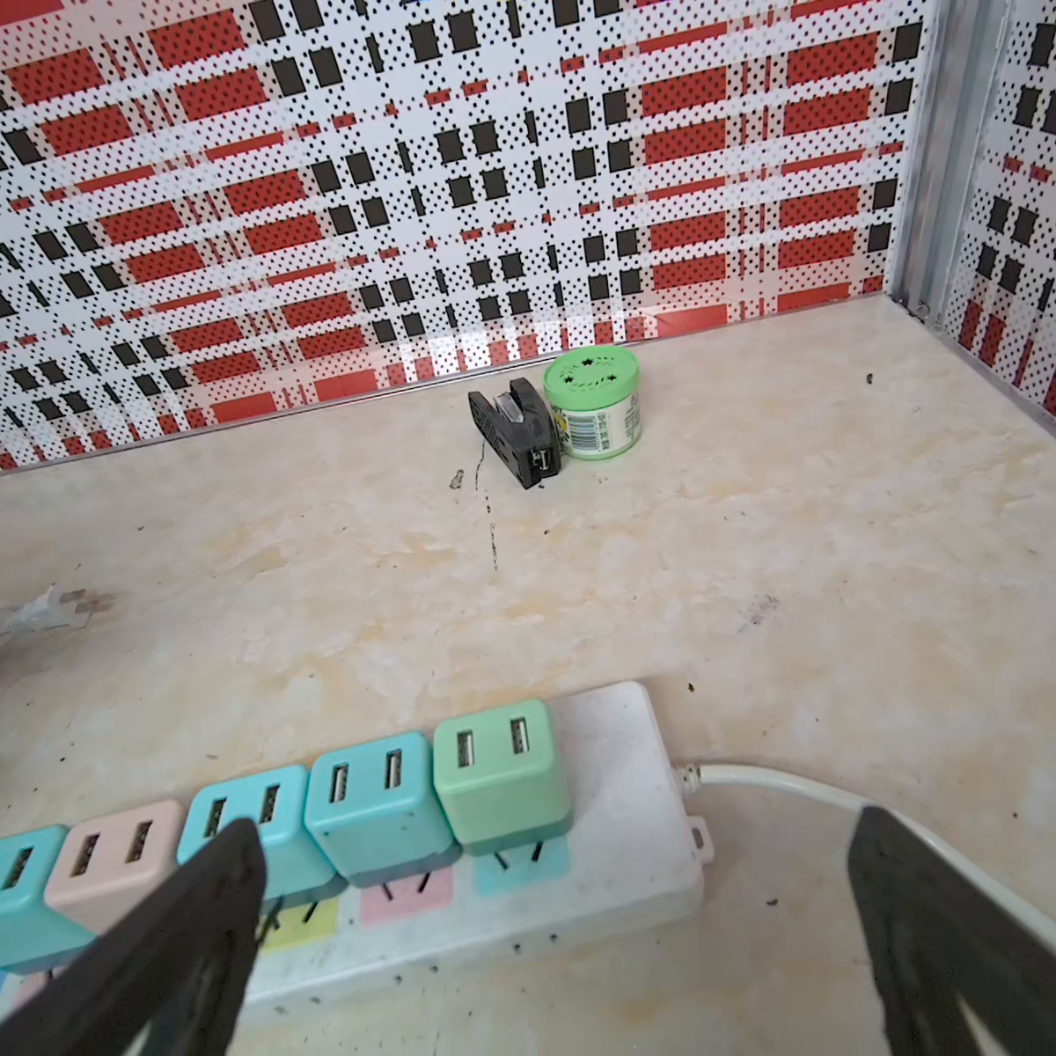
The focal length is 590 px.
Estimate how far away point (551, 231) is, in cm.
54.5
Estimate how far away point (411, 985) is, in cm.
21.5
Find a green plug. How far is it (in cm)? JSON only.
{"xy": [500, 782], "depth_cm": 18.6}
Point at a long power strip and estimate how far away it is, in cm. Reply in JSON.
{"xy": [605, 882], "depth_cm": 20.1}
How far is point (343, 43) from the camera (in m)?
0.450
